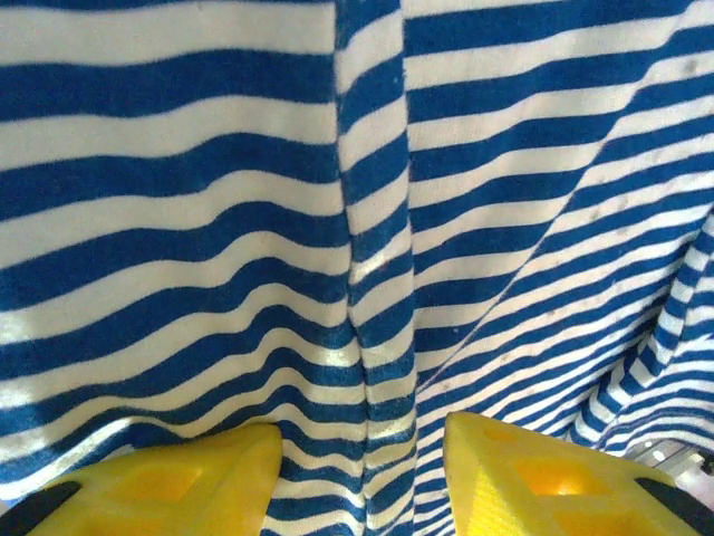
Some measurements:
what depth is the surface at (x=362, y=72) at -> 0.052 m.
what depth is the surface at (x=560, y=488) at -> 0.071 m.
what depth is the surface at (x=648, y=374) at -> 0.136 m.
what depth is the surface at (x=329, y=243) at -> 0.064 m.
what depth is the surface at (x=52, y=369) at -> 0.056 m.
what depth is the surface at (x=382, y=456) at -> 0.094 m.
